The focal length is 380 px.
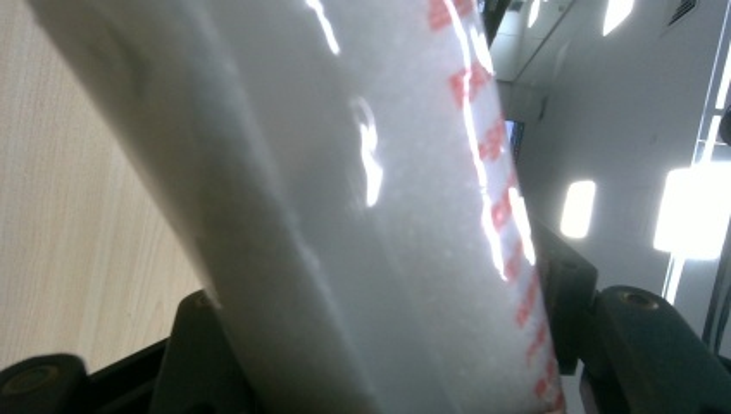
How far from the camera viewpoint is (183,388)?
0.054 m

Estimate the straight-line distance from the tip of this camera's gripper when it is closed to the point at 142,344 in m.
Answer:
0.263

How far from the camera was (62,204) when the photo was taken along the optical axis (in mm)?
192

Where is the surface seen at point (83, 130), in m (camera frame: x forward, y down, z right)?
(0.195, -0.040, -0.148)

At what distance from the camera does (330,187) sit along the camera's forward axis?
0.151ft

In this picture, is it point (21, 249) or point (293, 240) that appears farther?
point (21, 249)

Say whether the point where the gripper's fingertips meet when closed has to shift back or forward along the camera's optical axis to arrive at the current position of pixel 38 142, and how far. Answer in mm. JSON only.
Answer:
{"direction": "forward", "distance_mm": 62}

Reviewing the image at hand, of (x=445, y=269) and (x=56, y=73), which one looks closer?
(x=445, y=269)

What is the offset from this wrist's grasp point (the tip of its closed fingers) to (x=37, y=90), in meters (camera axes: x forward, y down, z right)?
(0.056, -0.059, -0.157)

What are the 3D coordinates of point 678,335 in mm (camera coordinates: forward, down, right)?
(61, 21, 52)

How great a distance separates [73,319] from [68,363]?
198 mm

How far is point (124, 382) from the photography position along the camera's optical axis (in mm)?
66

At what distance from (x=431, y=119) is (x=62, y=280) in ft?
0.774

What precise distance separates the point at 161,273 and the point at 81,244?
0.082 m

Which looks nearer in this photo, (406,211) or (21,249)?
(406,211)

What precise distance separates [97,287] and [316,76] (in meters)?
0.249

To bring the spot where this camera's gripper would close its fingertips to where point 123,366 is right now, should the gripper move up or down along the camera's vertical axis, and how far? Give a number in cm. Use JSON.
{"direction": "down", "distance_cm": 2.2}

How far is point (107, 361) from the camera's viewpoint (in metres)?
0.248

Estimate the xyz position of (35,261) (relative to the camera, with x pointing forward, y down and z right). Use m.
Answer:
(0.184, 0.027, -0.163)

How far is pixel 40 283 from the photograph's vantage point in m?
0.189

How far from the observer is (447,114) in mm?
47

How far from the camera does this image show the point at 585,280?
72mm

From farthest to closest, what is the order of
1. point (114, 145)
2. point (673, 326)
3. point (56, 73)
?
point (114, 145) → point (56, 73) → point (673, 326)

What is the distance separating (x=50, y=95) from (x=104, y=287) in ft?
0.385

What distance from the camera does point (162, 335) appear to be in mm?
305

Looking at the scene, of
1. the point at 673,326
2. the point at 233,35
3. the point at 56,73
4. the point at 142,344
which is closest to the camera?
the point at 233,35

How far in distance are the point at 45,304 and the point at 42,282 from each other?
13 mm
